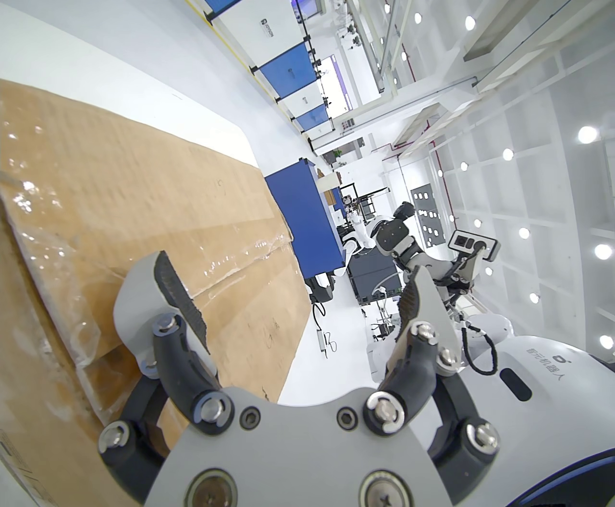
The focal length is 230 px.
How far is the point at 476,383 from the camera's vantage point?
385 millimetres

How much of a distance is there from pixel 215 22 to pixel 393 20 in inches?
175.91

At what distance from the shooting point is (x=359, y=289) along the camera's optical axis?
5678 mm

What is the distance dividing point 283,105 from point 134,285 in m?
5.986

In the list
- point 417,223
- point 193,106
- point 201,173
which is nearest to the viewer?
point 201,173

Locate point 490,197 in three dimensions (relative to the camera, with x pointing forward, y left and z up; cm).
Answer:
(543.2, -470.2, 156.1)

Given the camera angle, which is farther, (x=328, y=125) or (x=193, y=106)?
(x=328, y=125)

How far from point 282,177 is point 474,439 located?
4.221 feet

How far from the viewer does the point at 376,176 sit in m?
7.163

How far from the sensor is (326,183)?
1.209 meters

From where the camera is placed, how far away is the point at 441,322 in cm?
8.7

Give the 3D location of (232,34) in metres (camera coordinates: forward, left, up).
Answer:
(3.045, 0.942, 3.184)

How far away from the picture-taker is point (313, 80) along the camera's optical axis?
14.931 feet

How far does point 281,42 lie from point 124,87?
14.447 feet

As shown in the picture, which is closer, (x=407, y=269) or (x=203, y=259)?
(x=203, y=259)

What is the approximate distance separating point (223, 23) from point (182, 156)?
13.587 feet

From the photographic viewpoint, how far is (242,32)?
3067mm

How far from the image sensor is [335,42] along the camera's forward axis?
5179mm

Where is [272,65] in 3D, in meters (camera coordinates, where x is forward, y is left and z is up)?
(3.857, 0.469, 3.397)

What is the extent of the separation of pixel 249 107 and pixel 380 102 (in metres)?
3.999

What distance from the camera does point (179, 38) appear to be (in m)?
1.947

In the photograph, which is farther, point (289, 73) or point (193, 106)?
point (289, 73)

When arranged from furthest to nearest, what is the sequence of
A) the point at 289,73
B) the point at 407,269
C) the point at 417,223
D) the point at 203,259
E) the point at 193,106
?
1. the point at 417,223
2. the point at 289,73
3. the point at 193,106
4. the point at 407,269
5. the point at 203,259
